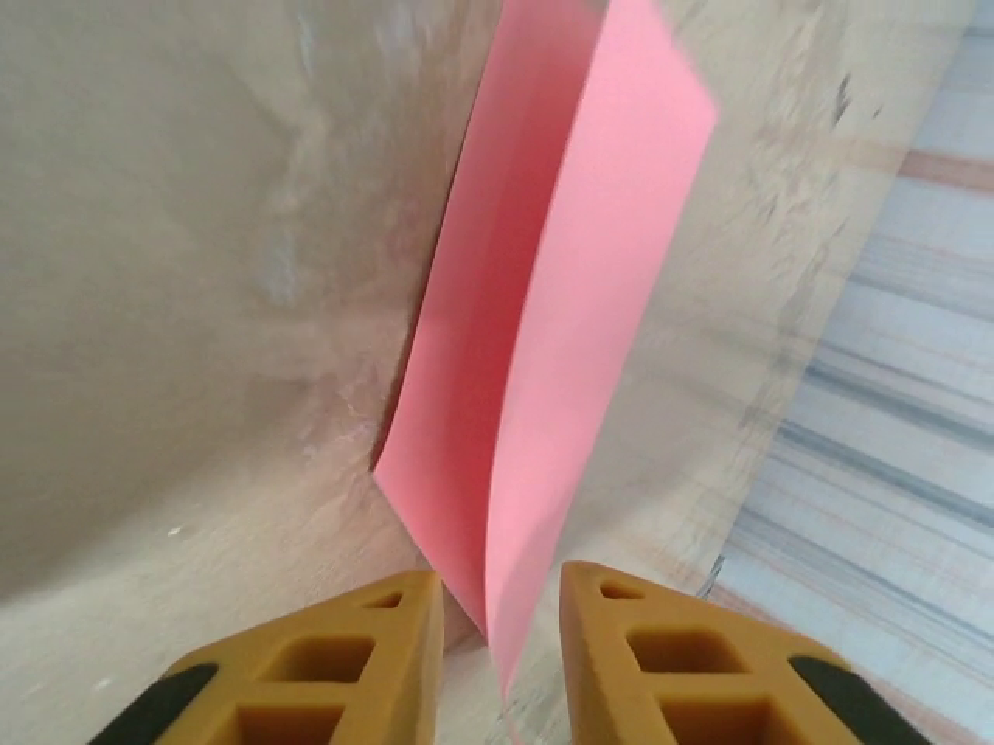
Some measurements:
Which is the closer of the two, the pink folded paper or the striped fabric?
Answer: The pink folded paper
